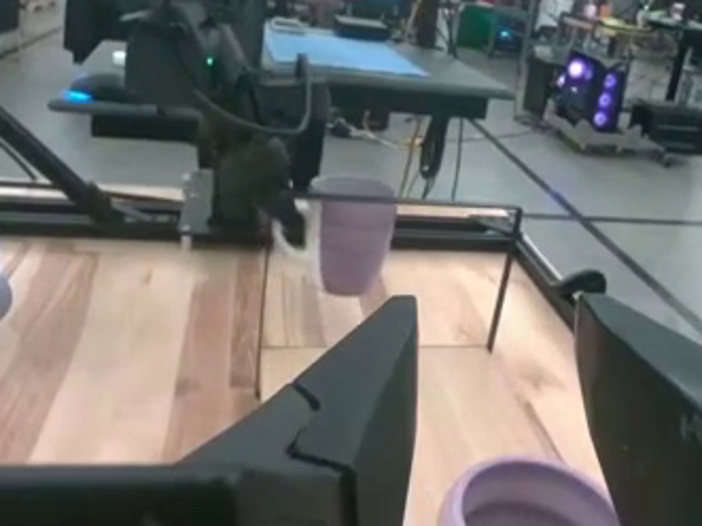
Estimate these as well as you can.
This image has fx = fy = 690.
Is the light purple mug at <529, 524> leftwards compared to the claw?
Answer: No
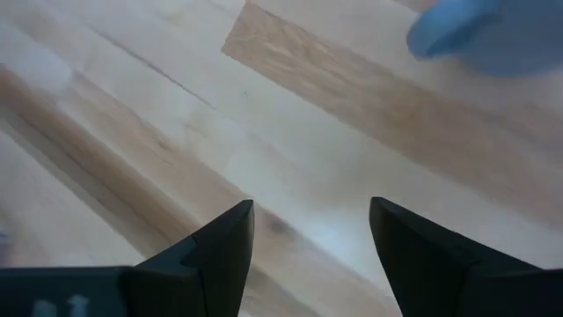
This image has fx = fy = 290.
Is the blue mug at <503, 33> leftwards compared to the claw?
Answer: No
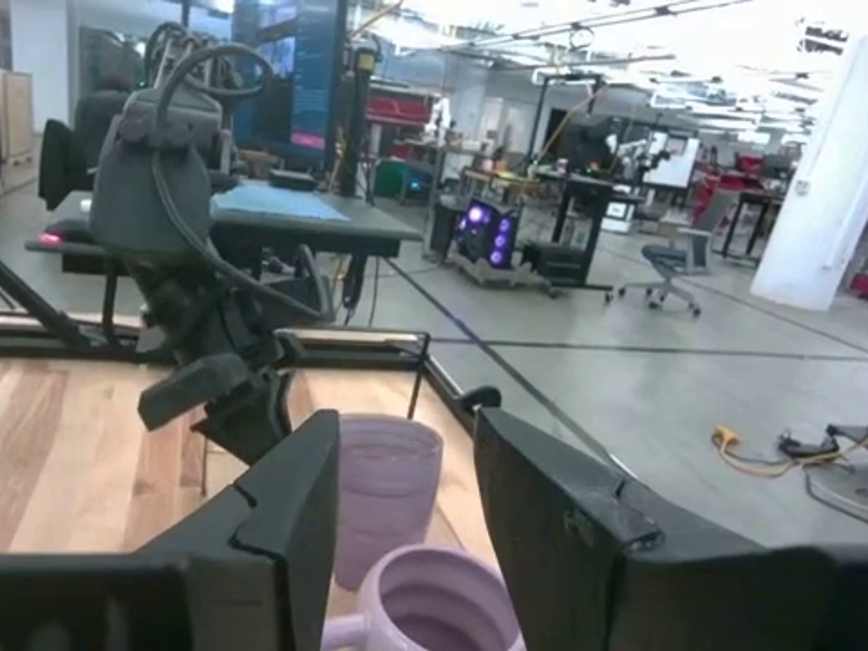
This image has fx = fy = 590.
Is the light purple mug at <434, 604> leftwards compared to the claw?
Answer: No
